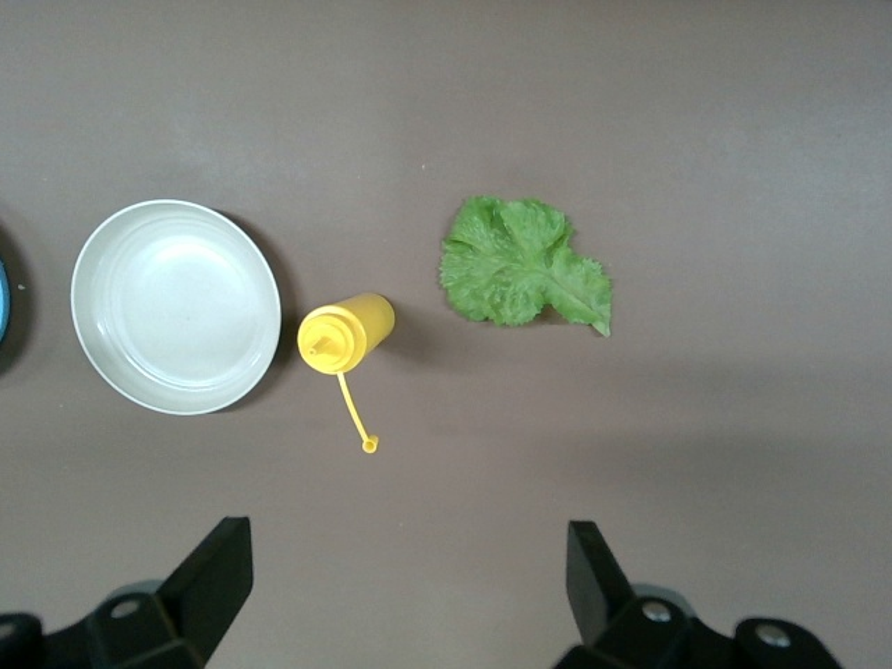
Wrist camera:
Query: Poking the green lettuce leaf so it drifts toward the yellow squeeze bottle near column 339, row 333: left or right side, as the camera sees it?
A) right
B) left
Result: A) right
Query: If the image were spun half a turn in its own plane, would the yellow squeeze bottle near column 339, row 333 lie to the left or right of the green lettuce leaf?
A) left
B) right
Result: B) right
